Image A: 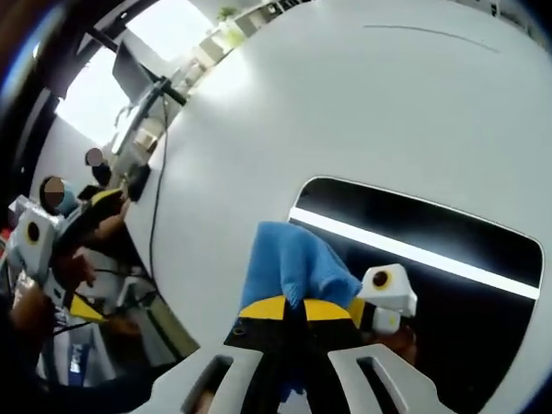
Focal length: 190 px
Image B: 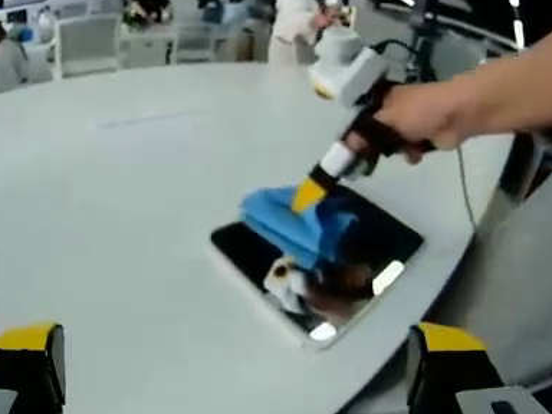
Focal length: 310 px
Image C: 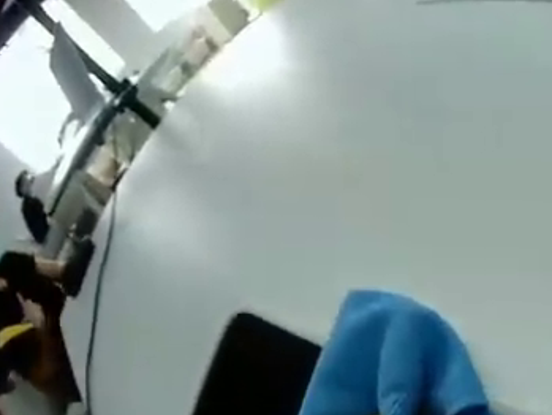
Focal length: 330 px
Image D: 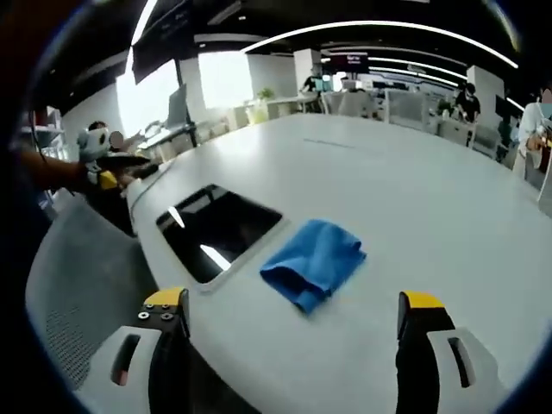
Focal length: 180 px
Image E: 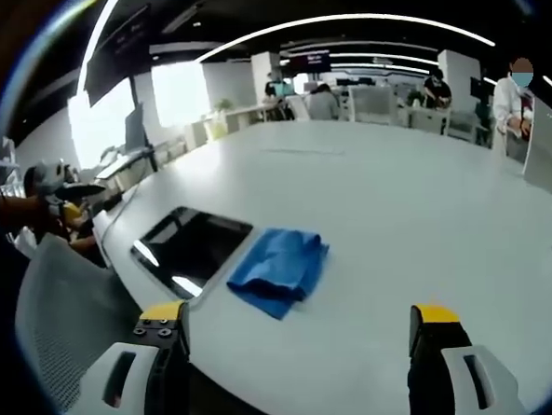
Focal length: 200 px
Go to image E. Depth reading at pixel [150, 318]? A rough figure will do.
8 cm
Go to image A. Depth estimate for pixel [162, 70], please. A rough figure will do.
261 cm
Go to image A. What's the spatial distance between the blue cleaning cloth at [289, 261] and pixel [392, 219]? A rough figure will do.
8 cm
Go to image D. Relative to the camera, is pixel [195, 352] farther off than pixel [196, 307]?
no
